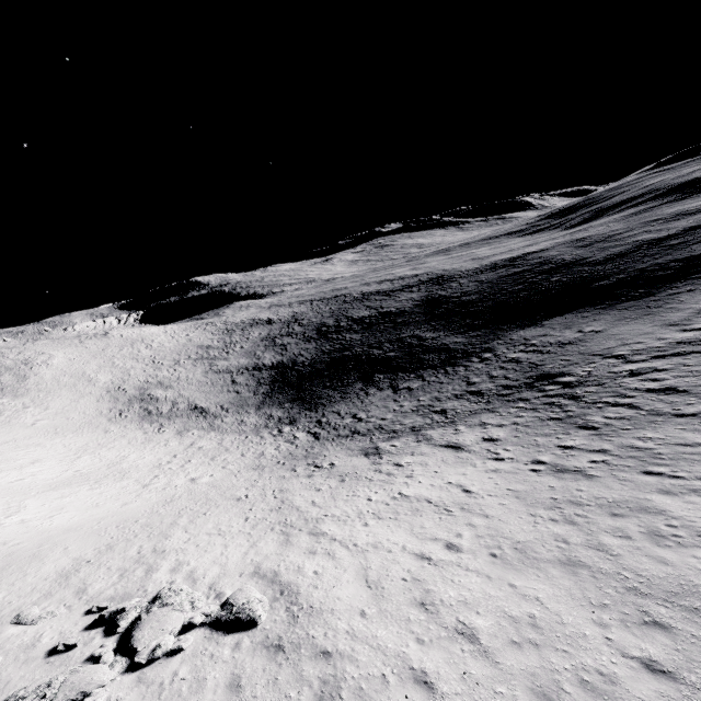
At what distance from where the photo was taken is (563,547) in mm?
9898

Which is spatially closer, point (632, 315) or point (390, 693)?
point (390, 693)

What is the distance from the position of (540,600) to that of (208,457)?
1218 inches

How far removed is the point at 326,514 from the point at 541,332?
31019 mm

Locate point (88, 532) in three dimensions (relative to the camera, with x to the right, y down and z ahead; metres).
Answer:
(-13.58, 9.44, 18.14)

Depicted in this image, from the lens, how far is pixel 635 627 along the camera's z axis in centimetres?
702

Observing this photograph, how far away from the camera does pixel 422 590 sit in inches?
375

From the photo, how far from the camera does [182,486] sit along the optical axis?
25.7 meters

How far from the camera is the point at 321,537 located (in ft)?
46.5

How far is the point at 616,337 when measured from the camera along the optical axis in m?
27.8

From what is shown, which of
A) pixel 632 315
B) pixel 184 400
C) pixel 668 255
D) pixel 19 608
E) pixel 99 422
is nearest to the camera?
pixel 19 608

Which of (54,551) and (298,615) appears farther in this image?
(54,551)

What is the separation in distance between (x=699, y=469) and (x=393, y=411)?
874 inches

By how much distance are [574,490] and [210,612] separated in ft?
41.4

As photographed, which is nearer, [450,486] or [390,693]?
[390,693]

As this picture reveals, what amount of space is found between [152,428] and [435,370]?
35.7 meters

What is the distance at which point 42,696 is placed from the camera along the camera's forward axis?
7871 mm

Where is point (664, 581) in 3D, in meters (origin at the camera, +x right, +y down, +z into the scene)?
(7.05, 5.18, 7.88)

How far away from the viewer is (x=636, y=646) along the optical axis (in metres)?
6.62

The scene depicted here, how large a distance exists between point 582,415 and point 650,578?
11988 mm

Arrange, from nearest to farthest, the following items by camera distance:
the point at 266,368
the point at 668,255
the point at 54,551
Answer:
the point at 54,551 → the point at 668,255 → the point at 266,368

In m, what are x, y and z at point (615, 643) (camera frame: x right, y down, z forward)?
(5.12, 5.67, 6.78)

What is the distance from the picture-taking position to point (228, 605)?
1031 cm
